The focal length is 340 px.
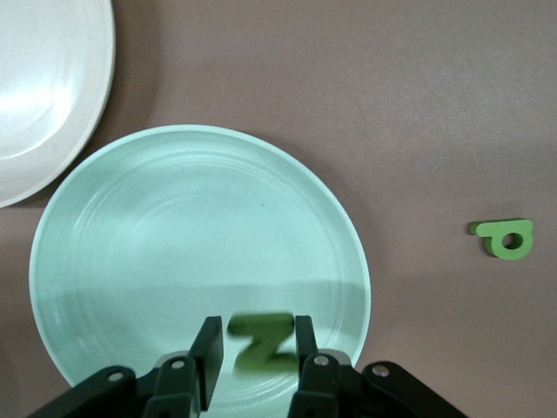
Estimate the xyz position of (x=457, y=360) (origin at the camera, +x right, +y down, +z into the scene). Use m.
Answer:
(0.118, 0.100, 0.223)

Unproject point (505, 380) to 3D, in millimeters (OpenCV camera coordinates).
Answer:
(151, 114, 224)

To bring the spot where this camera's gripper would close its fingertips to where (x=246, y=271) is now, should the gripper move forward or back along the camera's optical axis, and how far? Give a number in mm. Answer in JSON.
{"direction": "forward", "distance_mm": 49}

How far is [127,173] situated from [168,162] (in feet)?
0.083

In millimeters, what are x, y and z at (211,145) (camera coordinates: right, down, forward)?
(-38, -36, 187)

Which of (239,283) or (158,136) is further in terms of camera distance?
(239,283)

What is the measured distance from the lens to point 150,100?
202 millimetres

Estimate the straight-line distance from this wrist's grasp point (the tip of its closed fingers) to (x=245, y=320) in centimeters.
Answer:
2.1

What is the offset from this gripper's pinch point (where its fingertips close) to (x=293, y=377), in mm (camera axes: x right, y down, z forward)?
(19, 47, 51)

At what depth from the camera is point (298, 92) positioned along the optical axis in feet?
0.647

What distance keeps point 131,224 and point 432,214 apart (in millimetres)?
186

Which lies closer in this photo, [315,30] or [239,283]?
[315,30]

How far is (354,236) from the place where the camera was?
0.595 ft

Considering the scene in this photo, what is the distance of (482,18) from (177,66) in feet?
0.572

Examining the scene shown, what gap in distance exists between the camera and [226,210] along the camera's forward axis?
8.14 inches

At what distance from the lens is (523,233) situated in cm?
19.7

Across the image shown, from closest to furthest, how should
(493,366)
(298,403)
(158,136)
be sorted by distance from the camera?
1. (298,403)
2. (158,136)
3. (493,366)

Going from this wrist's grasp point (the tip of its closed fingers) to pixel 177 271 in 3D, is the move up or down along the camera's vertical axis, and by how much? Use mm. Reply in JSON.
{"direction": "up", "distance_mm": 21}

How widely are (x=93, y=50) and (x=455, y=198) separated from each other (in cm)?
23.0

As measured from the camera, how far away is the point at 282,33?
192 millimetres

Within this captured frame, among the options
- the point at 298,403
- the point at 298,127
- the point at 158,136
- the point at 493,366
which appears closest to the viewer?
the point at 298,403

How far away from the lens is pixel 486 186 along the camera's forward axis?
20.1 cm

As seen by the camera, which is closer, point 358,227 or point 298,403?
point 298,403

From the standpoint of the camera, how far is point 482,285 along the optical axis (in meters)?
0.213

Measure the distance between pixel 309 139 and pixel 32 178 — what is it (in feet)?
0.537

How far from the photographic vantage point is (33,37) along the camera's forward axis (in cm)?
19.7

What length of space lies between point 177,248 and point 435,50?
7.58 inches
